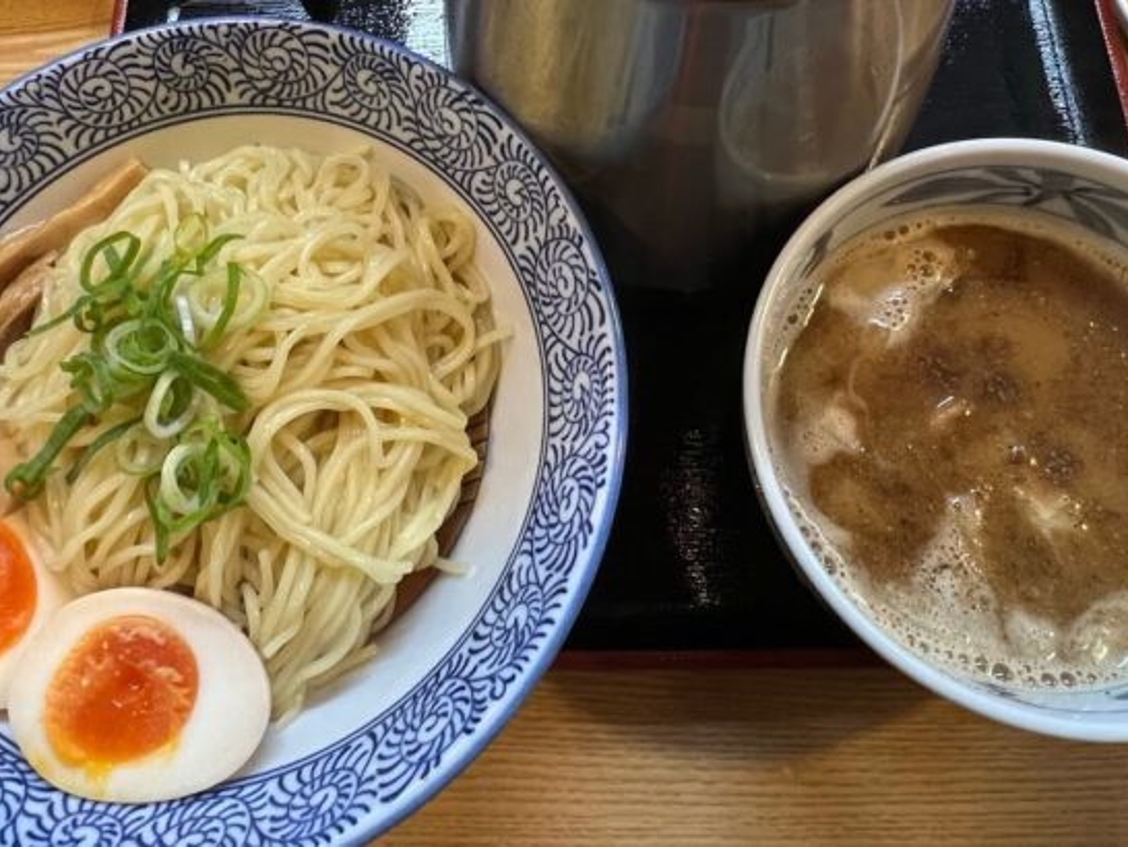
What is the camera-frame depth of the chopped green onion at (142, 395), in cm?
30.5
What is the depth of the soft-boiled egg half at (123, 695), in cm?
29.1
